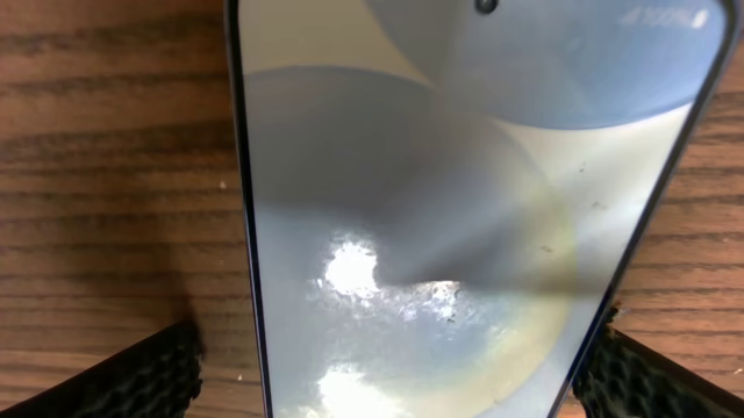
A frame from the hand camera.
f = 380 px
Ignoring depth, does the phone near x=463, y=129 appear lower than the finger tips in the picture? No.
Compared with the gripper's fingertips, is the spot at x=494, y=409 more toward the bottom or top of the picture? The spot at x=494, y=409 is nearer the bottom of the picture than the gripper's fingertips.
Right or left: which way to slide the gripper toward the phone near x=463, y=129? Confirmed: right.
